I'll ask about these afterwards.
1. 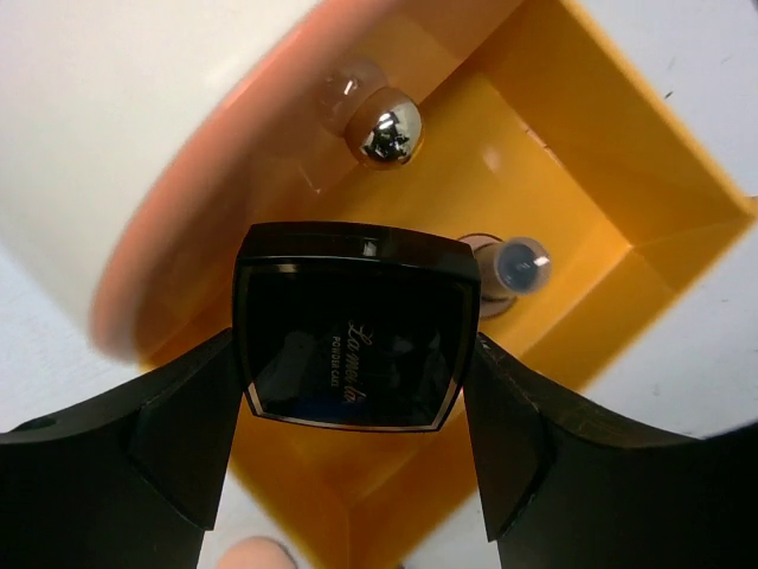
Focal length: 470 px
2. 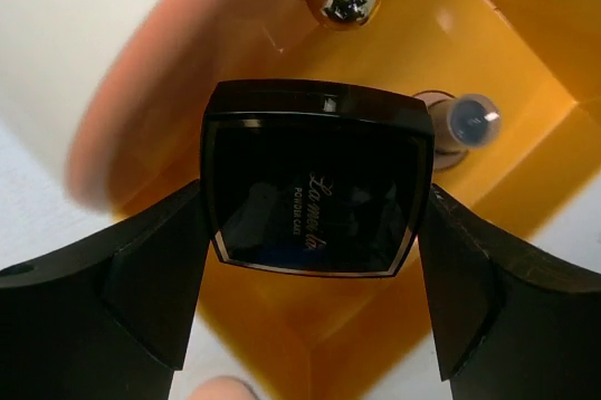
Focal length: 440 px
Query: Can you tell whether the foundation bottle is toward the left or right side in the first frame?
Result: right
